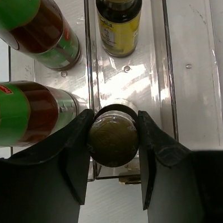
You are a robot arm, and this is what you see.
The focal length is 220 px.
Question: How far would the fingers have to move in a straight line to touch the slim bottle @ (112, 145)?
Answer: 3.8 centimeters

